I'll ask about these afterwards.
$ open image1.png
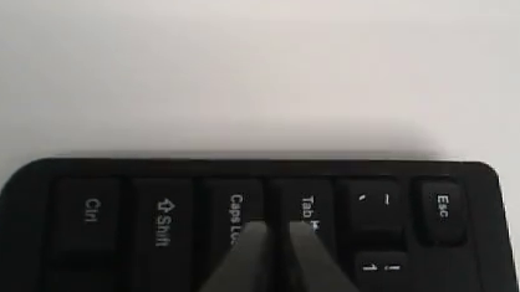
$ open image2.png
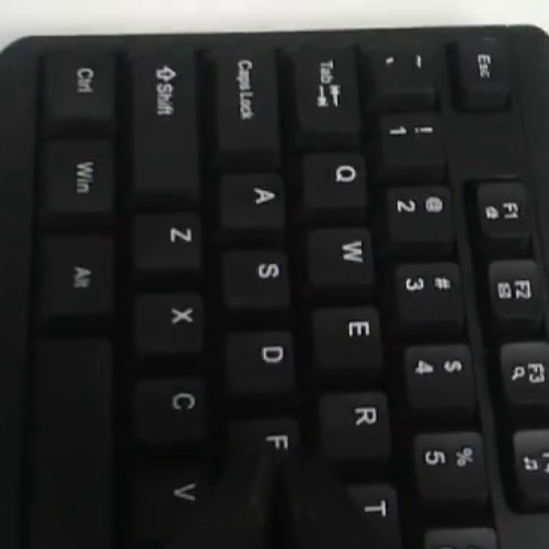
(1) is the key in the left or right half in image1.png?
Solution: Left
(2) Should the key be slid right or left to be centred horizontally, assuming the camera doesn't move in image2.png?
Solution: Right
